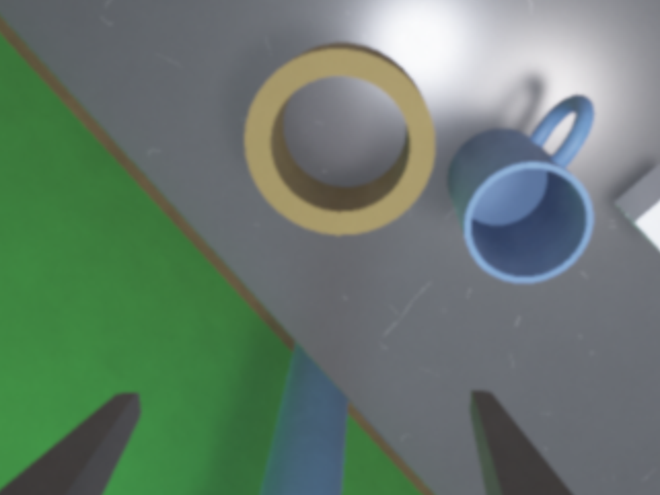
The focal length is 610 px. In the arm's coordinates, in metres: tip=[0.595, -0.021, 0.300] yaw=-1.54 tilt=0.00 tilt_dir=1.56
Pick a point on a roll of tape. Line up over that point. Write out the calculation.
Roll of tape: pixel (315, 194)
Going straight down, the gripper lands at: (353, 129)
Error right in the picture ≈ -0.021 m
Error up in the picture ≈ -0.034 m
Picture right, in the arm's axes = (cos(yaw), sin(yaw)) = (cos(-1.54), sin(-1.54)) = (0.031, -1.000)
Picture up, in the arm's axes = (-sin(yaw), cos(yaw)) = (1.000, 0.031)
Move = error right · picture right + error up · picture up = -0.021 · (0.031, -1.000) + (-0.034) · (1.000, 0.031) = (-0.035, 0.020) m
Target = tip + move = (0.595, -0.021) + (-0.035, 0.020) = (0.560, -0.001) m
Distance to move = √((-0.035)² + 0.020²) = 0.040 m
Lined up to begin with (within 0.02 m)? 0.040 ≥ 0.02, so no
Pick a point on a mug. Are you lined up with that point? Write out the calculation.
Mug: pixel (525, 204)
Going straight down, the gripper lands at: (353, 129)
Error right in the picture ≈ 0.111 m
Error up in the picture ≈ -0.046 m
Picture right, in the arm's axes = (cos(yaw), sin(yaw)) = (cos(-1.54), sin(-1.54)) = (0.031, -1.000)
Picture up, in the arm's axes = (-sin(yaw), cos(yaw)) = (1.000, 0.031)
Move = error right · picture right + error up · picture up = 0.111 · (0.031, -1.000) + (-0.046) · (1.000, 0.031) = (-0.043, -0.112) m
Target = tip + move = (0.595, -0.021) + (-0.043, -0.112) = (0.552, -0.133) m
Distance to move = √((-0.043)² + (-0.112)²) = 0.120 m
Lined up (within 0.02 m)? 0.120 ≥ 0.02, so no
